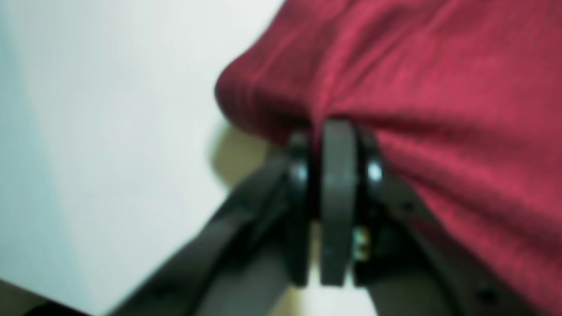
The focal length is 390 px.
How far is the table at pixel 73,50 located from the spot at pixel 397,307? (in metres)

approximately 0.193 m

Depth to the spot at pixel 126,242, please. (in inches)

approximately 7.8 in

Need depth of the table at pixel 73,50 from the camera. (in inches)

approximately 8.0 in

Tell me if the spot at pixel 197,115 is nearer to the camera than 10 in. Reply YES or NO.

YES

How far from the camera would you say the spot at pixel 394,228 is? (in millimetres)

approximately 82 mm

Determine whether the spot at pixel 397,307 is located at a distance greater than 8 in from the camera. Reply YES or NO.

NO

